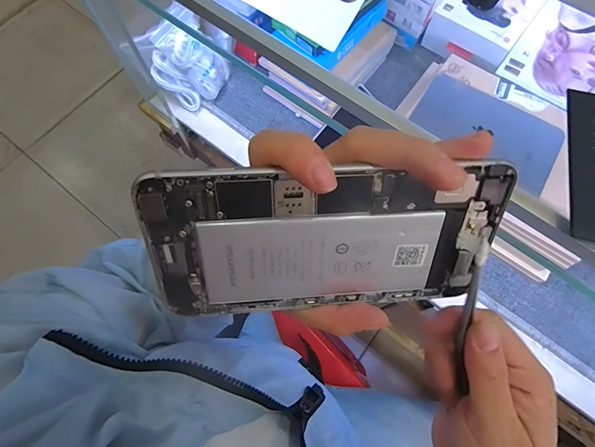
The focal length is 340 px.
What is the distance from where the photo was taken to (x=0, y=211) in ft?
4.244

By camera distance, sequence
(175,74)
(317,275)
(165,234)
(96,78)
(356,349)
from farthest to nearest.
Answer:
(96,78) → (356,349) → (175,74) → (317,275) → (165,234)

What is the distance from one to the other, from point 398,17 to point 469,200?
1.816ft

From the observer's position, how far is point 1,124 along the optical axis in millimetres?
1264

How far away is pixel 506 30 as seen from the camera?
1.791 ft

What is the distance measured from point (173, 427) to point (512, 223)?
18.44 inches

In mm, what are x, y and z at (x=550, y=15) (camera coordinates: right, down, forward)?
(421, -345, 566)

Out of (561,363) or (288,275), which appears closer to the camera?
(288,275)

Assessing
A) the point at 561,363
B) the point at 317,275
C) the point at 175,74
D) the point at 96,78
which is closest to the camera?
the point at 317,275

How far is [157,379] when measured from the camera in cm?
19.5

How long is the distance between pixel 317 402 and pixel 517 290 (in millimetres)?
365

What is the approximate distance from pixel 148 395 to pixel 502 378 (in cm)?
18.5

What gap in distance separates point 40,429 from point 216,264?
0.362ft

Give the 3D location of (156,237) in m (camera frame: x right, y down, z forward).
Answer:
(-0.060, 0.006, 0.144)

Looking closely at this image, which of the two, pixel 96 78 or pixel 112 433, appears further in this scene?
pixel 96 78

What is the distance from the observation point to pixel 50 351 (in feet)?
0.611

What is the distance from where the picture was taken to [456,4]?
1.825ft

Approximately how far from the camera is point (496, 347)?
17.2 centimetres

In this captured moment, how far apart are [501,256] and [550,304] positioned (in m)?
0.093

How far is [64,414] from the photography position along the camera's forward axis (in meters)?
0.165

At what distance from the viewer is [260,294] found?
0.555 ft

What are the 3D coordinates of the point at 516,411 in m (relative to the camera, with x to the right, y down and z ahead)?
(0.108, 0.093, 0.168)

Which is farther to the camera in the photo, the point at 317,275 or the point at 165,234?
the point at 317,275
